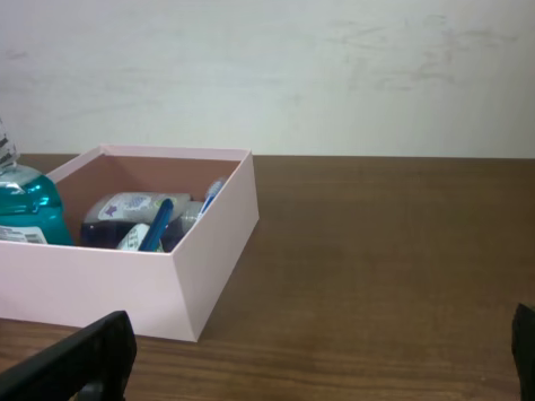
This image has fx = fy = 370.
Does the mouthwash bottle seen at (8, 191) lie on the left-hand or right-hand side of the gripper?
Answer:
Left.
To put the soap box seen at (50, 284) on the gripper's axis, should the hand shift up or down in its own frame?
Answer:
Down.
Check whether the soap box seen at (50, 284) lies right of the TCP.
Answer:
No.
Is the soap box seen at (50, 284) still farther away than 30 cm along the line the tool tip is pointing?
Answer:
No.
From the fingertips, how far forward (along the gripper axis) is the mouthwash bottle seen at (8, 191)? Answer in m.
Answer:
0.166 m.
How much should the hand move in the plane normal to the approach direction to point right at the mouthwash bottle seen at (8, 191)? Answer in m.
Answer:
0.218 m left and 0.034 m down.
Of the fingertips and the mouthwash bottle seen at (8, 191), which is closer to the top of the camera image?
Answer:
The mouthwash bottle seen at (8, 191).
